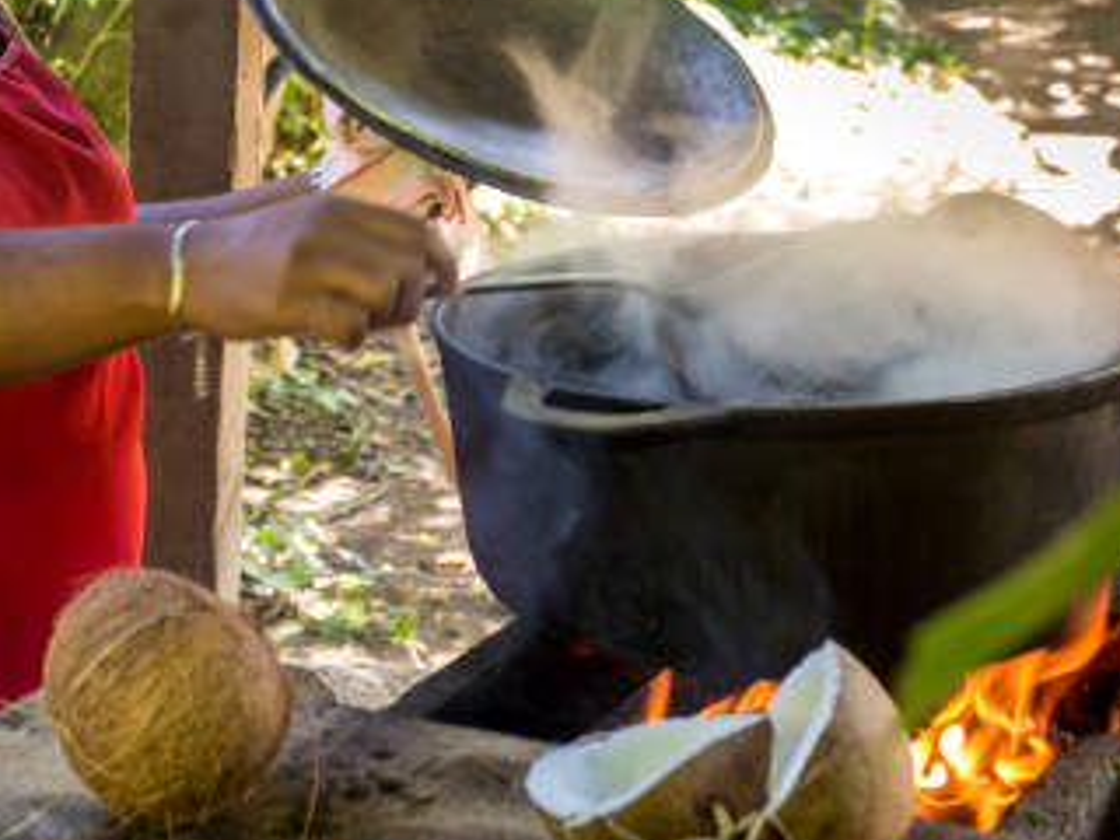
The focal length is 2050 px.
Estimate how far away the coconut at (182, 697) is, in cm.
139.8
